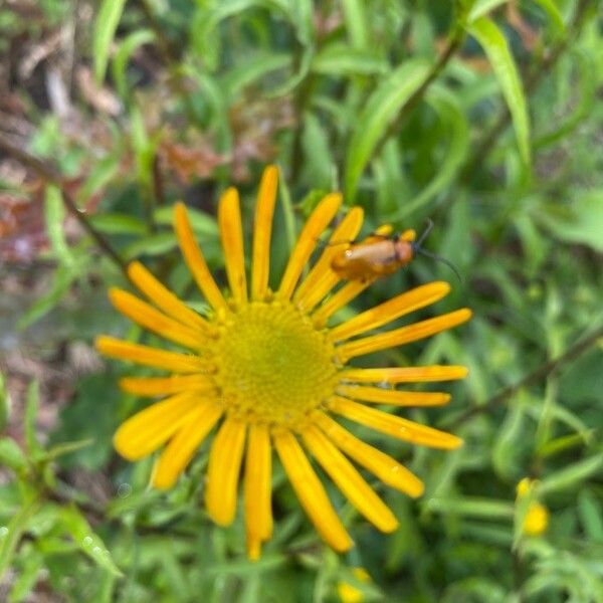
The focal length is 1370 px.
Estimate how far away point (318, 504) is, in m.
0.149
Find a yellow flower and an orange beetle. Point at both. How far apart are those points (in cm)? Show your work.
Yellow flower: pixel (274, 374), depth ≈ 15.9 cm
Orange beetle: pixel (382, 255), depth ≈ 15.3 cm
Offset in the image plane ≈ 1.8 cm
Depth offset = 15.9 - 15.3 = 0.6 cm
Distance = √(offset in the image plane² + depth offset²) = √(1.8² + 0.6²) = 1.9 cm
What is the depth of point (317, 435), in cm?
16.0
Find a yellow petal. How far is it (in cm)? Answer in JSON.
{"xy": [263, 232], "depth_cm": 15.6}
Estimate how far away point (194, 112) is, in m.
0.226
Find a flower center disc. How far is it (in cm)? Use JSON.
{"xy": [273, 364], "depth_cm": 16.0}
